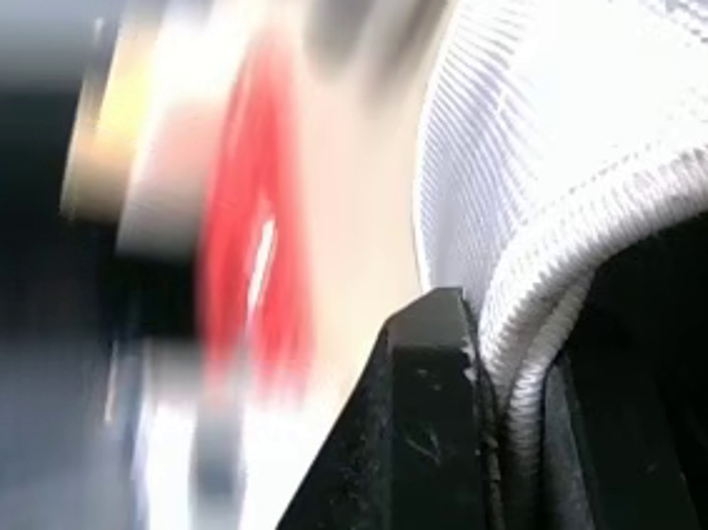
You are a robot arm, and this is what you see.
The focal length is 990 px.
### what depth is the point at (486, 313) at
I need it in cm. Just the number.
7.2

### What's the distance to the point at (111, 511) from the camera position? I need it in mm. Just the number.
372

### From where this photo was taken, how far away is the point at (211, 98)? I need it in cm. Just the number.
64.4

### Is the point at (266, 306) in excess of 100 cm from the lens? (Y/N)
N.

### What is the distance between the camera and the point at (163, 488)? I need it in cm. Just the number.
35.7

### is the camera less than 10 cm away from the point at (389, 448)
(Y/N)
Y.

